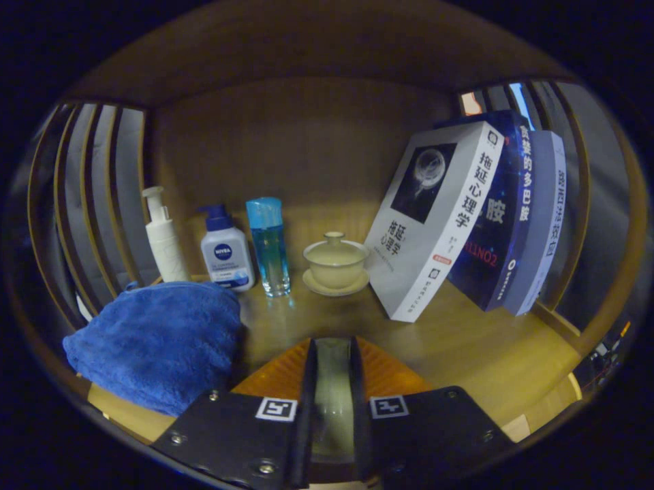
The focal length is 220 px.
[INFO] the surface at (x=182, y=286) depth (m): 0.164
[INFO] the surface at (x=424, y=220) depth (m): 0.205
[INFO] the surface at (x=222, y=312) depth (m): 0.159
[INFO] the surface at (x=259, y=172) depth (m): 0.295
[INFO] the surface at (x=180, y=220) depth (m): 0.300
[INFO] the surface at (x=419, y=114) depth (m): 0.282
